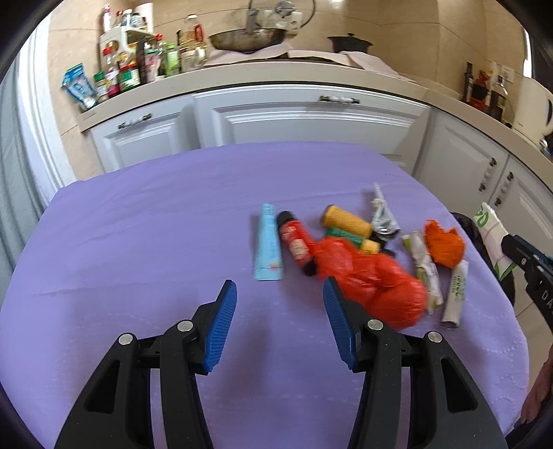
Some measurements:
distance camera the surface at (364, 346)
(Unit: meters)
The depth is 0.07 m.

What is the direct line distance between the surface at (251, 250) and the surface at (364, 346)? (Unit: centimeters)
Around 14 cm.

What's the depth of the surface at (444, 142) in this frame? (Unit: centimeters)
53 cm from the camera.

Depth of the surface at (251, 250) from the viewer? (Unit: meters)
I'd estimate 0.20 m.

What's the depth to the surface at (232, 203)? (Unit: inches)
It's 10 in away.

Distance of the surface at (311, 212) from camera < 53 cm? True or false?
True

